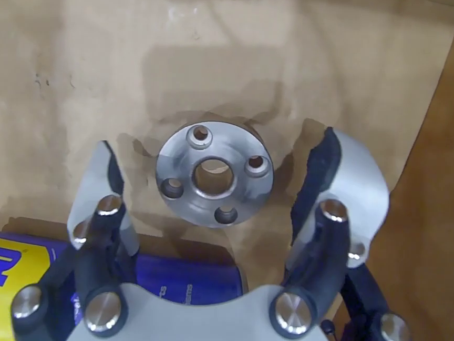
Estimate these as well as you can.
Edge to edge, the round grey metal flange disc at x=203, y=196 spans 5 centimeters.
